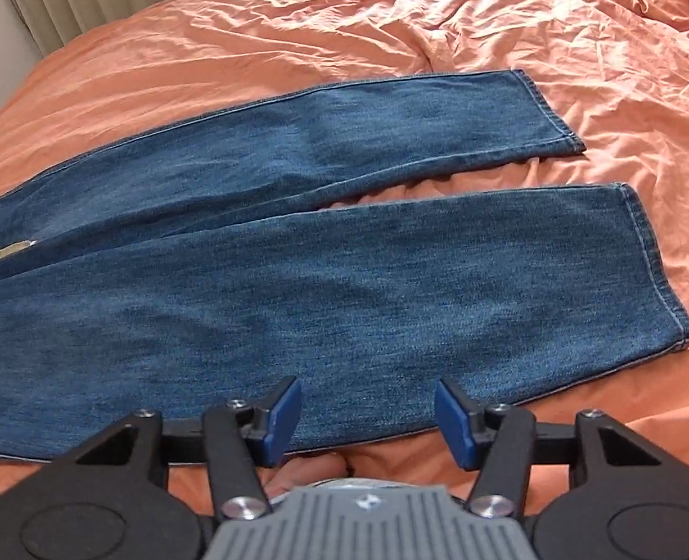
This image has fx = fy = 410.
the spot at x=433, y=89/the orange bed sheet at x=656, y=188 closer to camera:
the orange bed sheet at x=656, y=188
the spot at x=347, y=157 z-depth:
40.2 cm
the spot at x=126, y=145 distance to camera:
50.4 cm
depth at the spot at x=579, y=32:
51.1 cm
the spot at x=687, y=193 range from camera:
31.7 cm
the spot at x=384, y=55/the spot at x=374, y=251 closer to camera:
the spot at x=374, y=251
